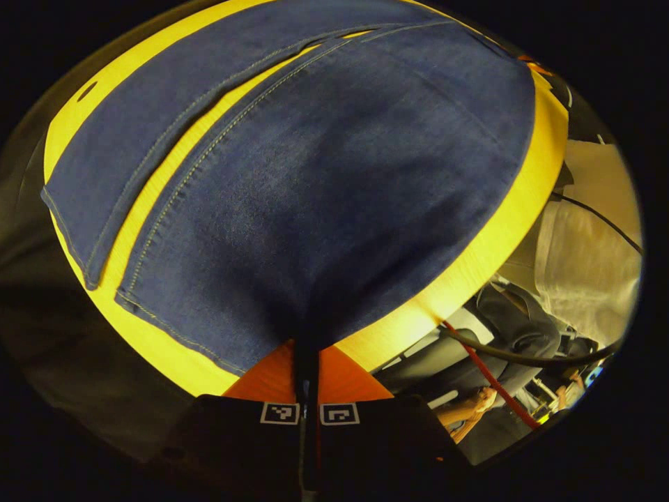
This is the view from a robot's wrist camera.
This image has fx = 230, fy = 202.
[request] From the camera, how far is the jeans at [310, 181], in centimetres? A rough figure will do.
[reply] 11 centimetres
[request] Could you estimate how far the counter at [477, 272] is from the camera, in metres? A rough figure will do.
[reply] 0.14 metres
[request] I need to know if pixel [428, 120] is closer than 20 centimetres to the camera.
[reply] yes
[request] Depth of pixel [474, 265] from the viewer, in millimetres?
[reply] 137 millimetres
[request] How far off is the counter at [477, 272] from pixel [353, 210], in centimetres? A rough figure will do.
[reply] 11 centimetres
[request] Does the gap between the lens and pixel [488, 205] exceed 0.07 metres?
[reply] yes
